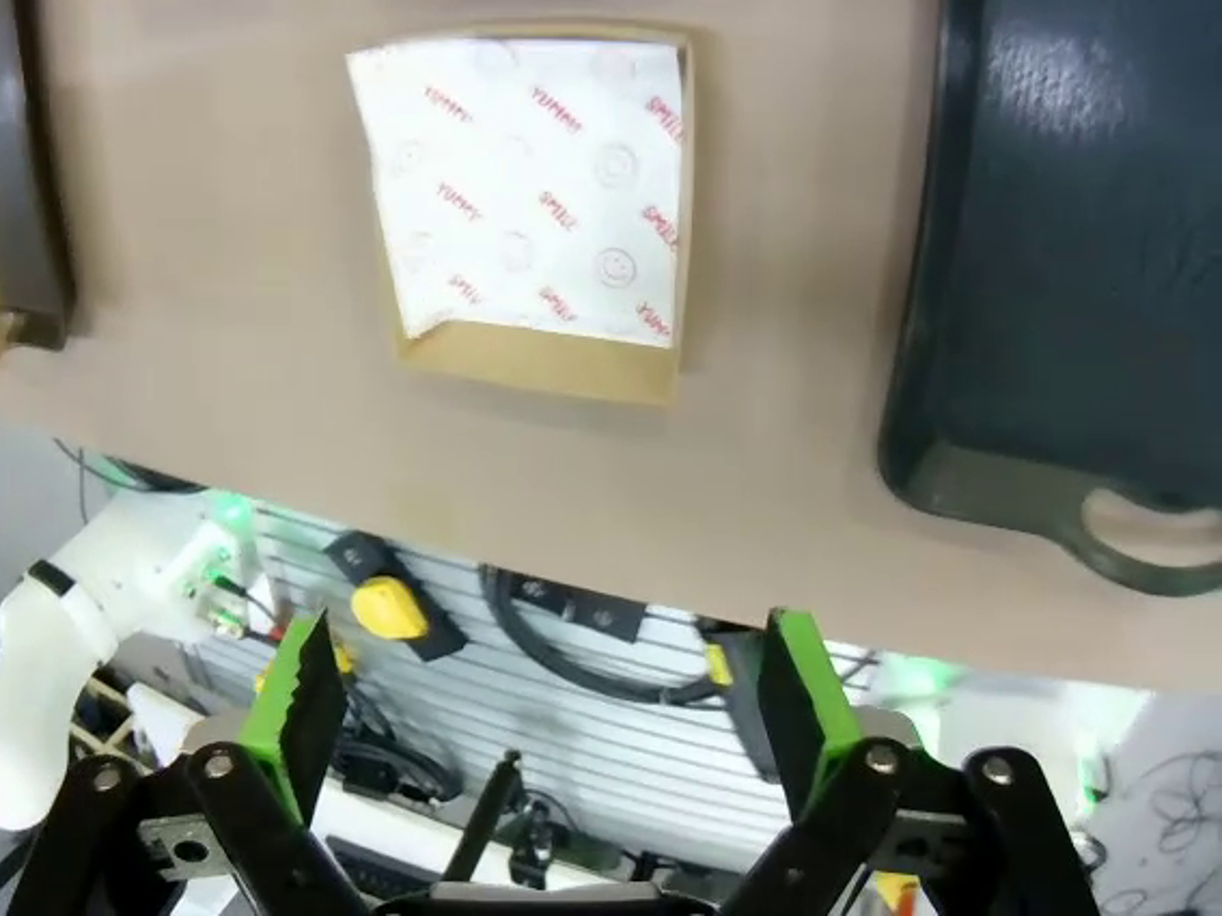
(1) I'd like to know the width of the paper-lined box seen at [529, 145].
Solution: 12.9 cm
(2) Need depth of the paper-lined box seen at [529, 145] from the camera.
Solution: 30.5 cm
